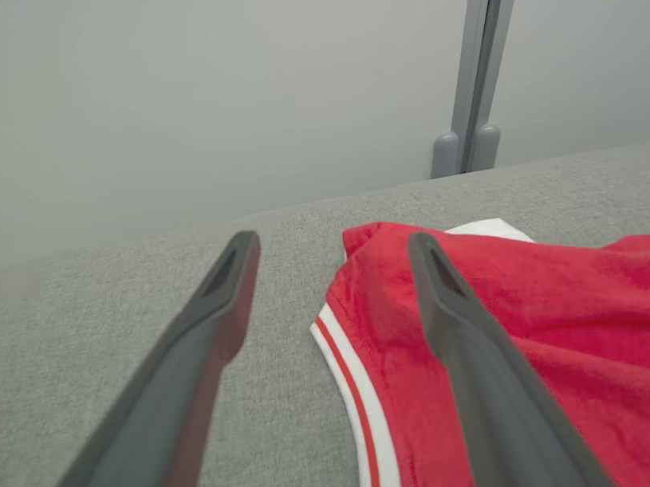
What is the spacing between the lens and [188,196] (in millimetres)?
583

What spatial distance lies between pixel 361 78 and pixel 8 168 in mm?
482

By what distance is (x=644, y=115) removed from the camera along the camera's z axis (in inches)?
22.19

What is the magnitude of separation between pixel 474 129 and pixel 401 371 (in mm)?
471

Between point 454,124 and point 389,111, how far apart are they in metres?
0.101

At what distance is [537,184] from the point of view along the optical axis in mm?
292

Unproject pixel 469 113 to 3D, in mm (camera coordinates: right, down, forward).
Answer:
(205, -184, 532)

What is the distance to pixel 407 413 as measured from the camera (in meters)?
0.169

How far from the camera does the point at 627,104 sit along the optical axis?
1.801ft

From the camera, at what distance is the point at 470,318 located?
73mm

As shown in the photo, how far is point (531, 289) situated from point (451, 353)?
0.376 feet

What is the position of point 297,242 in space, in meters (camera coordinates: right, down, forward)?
(-0.019, -0.001, 0.273)

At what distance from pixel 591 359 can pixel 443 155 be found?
18.27 inches

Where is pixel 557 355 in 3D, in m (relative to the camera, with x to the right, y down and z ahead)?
(0.096, 0.046, 0.158)

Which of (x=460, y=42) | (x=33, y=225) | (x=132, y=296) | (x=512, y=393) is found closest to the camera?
(x=512, y=393)

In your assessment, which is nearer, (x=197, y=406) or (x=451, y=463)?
(x=197, y=406)

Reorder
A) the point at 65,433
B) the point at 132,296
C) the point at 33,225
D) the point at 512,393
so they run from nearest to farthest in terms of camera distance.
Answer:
1. the point at 512,393
2. the point at 65,433
3. the point at 132,296
4. the point at 33,225

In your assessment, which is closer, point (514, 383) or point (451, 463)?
point (514, 383)

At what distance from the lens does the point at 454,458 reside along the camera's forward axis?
0.506 ft

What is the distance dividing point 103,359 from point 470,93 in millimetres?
506

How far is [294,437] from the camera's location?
0.172 m

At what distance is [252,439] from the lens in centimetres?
17.4

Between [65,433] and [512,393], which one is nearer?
[512,393]
